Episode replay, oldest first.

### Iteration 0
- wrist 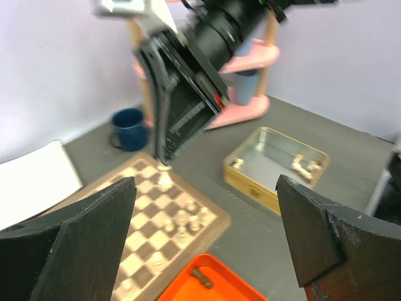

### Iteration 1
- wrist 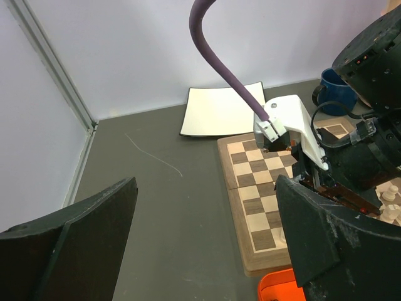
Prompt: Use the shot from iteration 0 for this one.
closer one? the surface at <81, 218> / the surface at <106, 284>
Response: The surface at <81, 218> is closer to the camera.

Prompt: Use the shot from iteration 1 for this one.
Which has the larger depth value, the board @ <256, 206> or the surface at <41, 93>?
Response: It would be the surface at <41, 93>.

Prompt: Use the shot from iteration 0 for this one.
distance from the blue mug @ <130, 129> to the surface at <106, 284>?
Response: That's roughly 528 mm.

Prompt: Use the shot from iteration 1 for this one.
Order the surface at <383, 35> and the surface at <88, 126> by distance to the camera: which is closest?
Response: I'd say the surface at <383, 35>.

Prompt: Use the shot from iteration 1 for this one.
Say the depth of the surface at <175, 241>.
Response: Roughly 415 mm from the viewpoint.

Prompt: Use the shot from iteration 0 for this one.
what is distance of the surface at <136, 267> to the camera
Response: Its depth is about 415 mm.

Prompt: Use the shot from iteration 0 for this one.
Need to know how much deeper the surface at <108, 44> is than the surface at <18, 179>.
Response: My estimate is 122 mm.

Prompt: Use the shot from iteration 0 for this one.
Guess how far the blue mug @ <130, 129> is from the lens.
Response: Estimated at 603 mm.

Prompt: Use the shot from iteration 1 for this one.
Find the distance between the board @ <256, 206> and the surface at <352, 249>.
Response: Best guess: 351 mm.

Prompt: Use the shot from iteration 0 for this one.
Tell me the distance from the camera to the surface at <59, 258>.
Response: Close to 74 mm.

